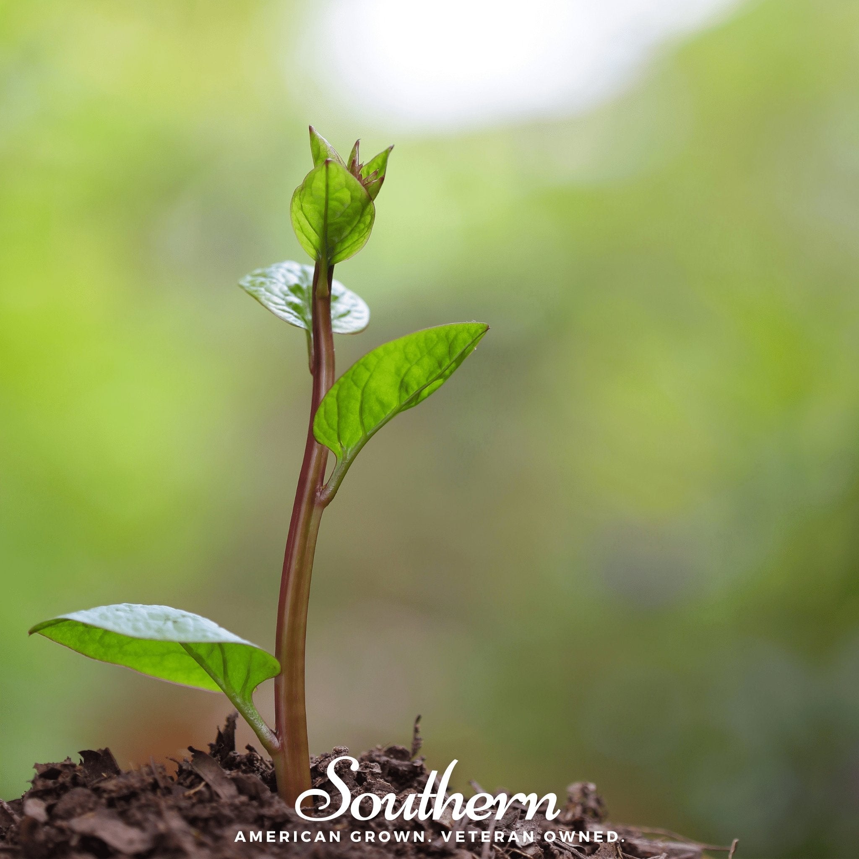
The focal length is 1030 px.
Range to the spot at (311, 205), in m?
I'd estimate 0.174m.

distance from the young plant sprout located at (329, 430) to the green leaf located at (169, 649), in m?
Around 0.045m, point to point.

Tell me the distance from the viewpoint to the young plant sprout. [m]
Roughly 0.173m from the viewpoint.

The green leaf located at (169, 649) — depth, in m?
I'd say 0.171m.

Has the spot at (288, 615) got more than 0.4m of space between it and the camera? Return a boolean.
False

